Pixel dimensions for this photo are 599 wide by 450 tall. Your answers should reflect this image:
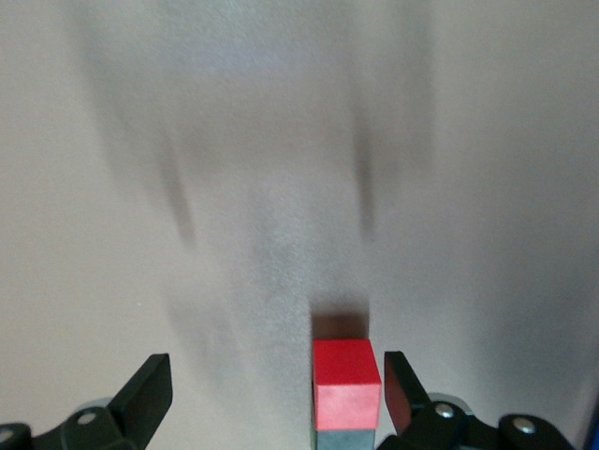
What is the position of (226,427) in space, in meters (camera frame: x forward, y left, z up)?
(0.247, 0.052, -0.137)

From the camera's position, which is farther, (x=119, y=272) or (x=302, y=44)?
(x=119, y=272)

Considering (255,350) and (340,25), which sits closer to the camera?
(340,25)

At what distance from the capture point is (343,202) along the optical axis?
18.7cm

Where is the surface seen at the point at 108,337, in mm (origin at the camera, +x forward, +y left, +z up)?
(214, 115, -66)

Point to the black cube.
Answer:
(343, 441)

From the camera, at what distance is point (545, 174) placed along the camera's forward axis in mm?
186

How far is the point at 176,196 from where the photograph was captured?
0.598 ft

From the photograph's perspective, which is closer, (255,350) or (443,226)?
(443,226)

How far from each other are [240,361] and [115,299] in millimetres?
82

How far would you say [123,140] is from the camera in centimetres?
17.0

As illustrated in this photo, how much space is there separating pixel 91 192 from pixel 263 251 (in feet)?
0.300

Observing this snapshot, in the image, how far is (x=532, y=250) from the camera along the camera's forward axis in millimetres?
203

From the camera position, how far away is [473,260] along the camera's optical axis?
0.204 meters

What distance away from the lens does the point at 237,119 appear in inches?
6.65

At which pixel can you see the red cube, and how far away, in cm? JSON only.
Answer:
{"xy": [345, 379], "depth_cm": 18.8}

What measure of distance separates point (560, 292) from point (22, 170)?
30.0 cm

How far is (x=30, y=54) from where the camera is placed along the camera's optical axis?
0.155 m

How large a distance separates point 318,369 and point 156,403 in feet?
0.291
